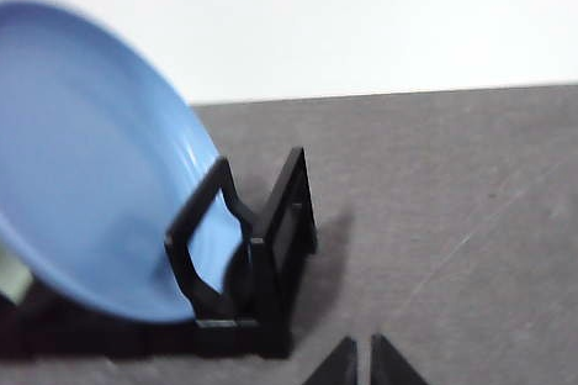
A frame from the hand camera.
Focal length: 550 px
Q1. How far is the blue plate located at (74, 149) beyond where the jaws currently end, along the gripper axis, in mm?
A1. 212 millimetres

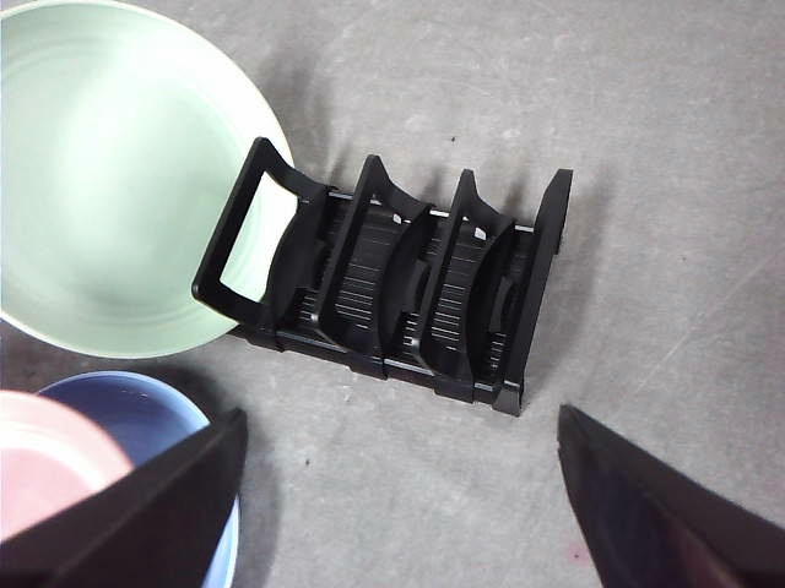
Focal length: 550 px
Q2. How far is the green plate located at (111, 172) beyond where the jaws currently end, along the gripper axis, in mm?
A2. 226 millimetres

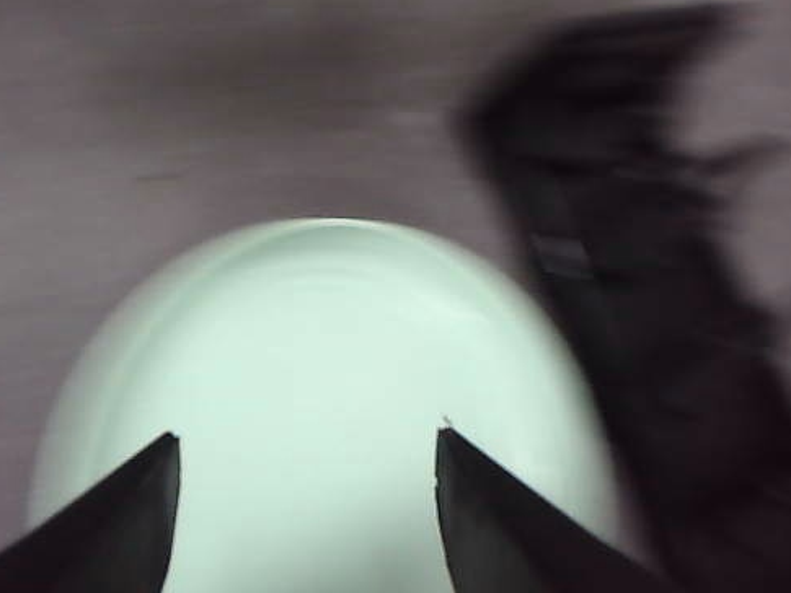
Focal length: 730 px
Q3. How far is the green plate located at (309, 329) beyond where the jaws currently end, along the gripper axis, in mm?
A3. 154 millimetres

